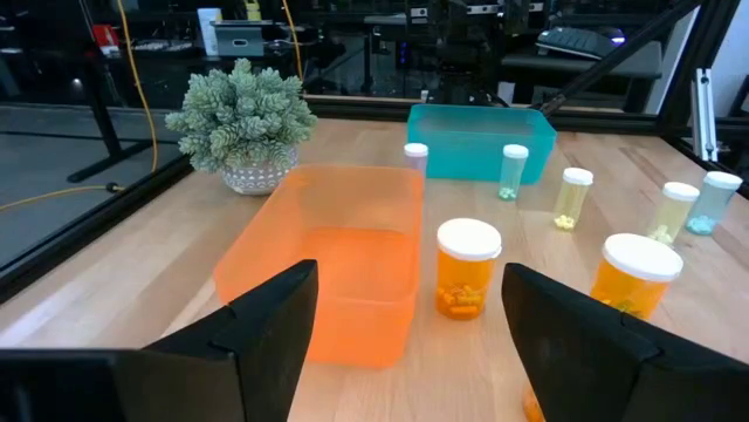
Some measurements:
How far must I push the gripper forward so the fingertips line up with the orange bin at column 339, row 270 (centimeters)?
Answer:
20.5 cm
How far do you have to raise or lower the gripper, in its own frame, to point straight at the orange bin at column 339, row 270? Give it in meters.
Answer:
down by 0.107 m
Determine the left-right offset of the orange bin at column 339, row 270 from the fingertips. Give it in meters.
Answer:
left by 0.045 m
